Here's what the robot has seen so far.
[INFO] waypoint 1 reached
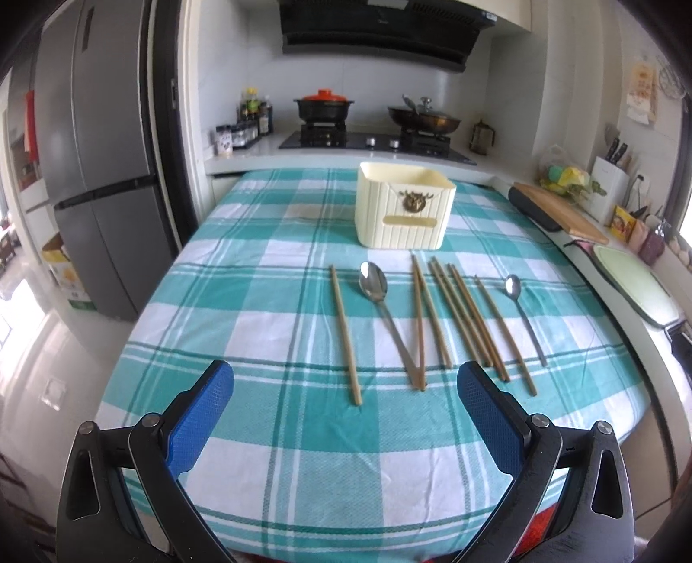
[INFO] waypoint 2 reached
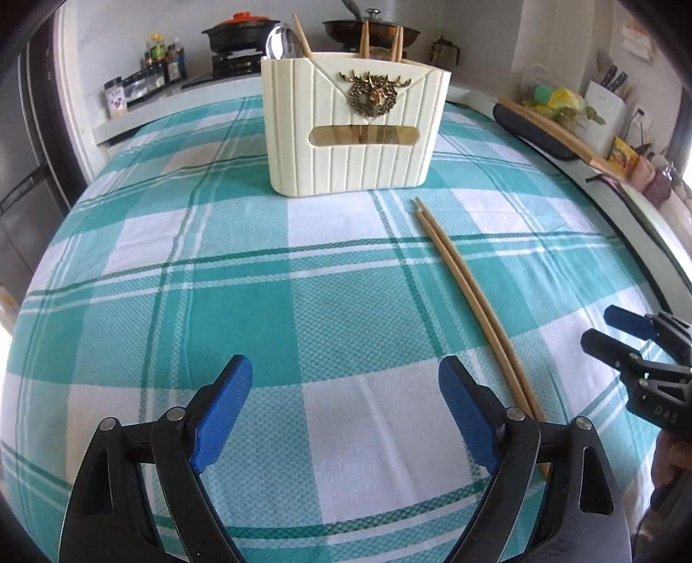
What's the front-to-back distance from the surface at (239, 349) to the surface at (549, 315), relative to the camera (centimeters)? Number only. 2.6
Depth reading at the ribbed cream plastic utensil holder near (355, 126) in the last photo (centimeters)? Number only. 18.6
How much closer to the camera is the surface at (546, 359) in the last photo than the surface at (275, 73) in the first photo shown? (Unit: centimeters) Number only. 83.9
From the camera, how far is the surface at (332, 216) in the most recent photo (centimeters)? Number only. 21.6
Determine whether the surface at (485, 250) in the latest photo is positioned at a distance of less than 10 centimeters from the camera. No
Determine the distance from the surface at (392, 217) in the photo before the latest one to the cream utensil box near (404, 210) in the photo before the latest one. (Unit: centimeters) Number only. 2.4
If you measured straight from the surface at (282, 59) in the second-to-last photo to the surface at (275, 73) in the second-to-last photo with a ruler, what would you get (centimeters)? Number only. 8.3
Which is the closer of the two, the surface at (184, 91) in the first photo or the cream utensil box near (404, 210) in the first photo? cream utensil box near (404, 210) in the first photo
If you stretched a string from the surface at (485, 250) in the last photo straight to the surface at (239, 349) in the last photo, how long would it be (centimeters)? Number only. 20.3
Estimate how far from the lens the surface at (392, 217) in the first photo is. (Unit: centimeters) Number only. 43.0
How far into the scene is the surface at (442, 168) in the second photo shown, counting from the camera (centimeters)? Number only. 29.2
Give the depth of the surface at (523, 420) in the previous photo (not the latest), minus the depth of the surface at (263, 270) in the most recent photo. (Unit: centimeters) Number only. -11.1
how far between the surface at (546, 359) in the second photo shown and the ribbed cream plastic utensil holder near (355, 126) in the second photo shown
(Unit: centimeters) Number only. 22.7
